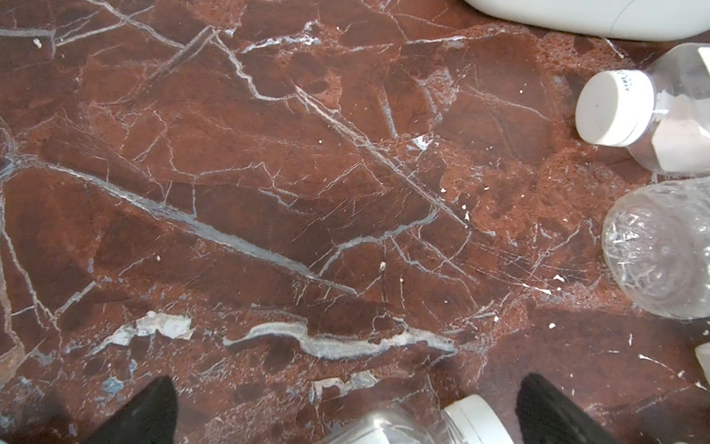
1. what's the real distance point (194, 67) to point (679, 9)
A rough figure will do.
Approximately 31 centimetres
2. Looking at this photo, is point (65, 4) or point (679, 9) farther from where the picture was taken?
Point (65, 4)
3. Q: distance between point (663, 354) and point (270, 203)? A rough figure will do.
Approximately 23 centimetres
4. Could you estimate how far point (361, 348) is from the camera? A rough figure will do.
Approximately 19 centimetres
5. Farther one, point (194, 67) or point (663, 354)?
Point (194, 67)
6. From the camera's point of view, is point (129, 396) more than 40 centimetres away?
No
